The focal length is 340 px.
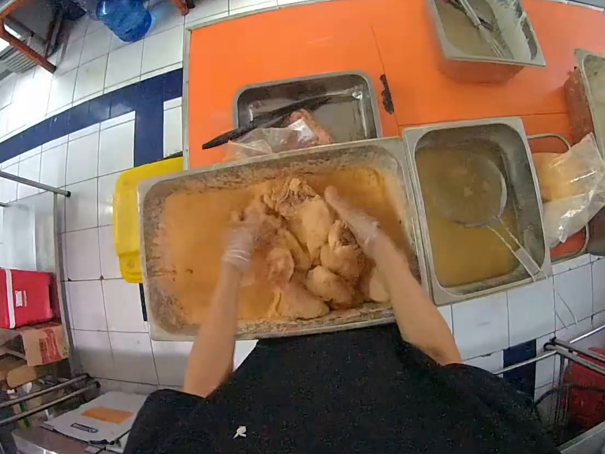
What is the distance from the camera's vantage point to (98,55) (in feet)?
5.568

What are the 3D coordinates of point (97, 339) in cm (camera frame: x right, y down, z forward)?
(-114.8, 65.5, 157.5)

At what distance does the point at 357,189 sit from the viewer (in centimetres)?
69.5

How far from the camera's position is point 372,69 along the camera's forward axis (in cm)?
72.5

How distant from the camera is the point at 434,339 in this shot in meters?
0.440

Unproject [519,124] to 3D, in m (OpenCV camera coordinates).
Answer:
(0.424, -0.191, 0.535)

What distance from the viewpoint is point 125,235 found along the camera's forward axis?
3.304 ft

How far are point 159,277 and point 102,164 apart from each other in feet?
4.555

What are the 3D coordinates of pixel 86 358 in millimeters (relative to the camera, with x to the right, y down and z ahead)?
(-1224, 772, 1533)

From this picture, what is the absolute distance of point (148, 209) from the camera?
0.617 m

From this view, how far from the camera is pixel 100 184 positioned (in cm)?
164.2

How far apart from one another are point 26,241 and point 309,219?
6.271ft

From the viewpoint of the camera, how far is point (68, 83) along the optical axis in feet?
5.677

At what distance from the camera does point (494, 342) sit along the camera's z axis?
4.440 ft

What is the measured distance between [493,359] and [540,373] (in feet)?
1.034

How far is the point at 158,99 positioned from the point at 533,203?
181.9cm

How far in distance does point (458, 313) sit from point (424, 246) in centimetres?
104.6

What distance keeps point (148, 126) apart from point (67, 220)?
0.756m

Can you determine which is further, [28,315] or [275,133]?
[28,315]
